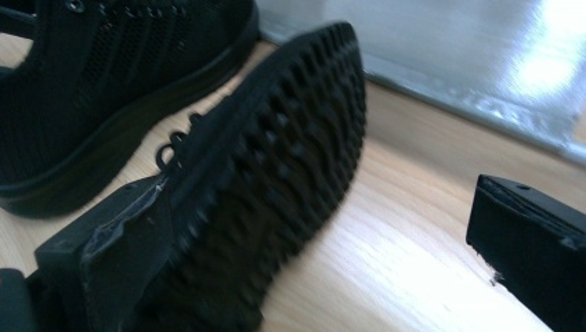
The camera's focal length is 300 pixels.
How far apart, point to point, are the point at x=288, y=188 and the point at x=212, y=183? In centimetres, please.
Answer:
They're about 4.2 cm apart.
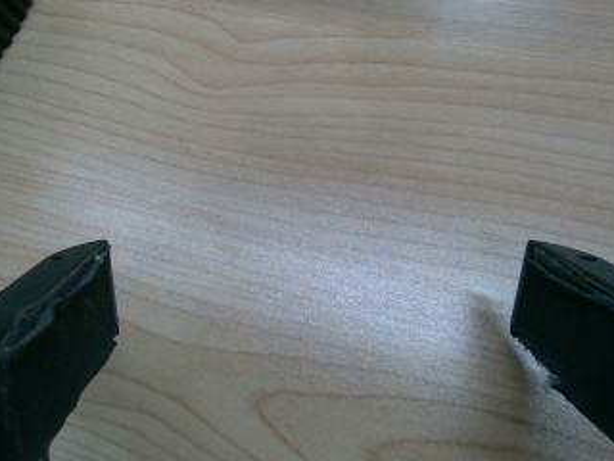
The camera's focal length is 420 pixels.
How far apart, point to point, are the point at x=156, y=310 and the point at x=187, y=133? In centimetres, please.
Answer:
They're about 6.2 cm apart.
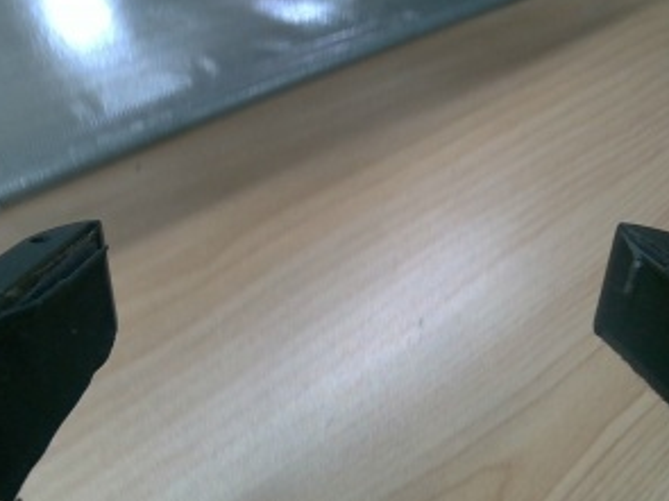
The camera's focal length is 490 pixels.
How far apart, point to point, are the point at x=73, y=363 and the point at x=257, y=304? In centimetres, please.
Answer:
They're about 11.1 cm apart.
